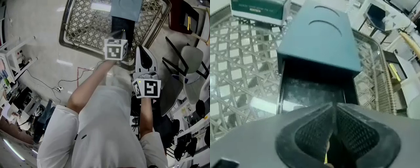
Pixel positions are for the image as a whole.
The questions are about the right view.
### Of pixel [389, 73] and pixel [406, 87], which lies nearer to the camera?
Of pixel [389, 73] and pixel [406, 87], the lower depth value goes to pixel [389, 73].

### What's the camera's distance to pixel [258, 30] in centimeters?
In this image, the depth of pixel [258, 30] is roughly 23.9 centimeters.

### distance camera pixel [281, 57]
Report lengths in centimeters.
Measured from the camera, pixel [281, 57] is 15.2 centimeters away.

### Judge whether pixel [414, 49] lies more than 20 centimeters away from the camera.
Yes.

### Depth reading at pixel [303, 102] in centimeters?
Pixel [303, 102] lies at roughly 19.4 centimeters from the camera.

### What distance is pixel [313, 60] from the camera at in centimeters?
The scene depth at pixel [313, 60] is 15.3 centimeters.

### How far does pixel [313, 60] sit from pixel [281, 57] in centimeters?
Taking depth into account, pixel [281, 57] and pixel [313, 60] are 5.0 centimeters apart.

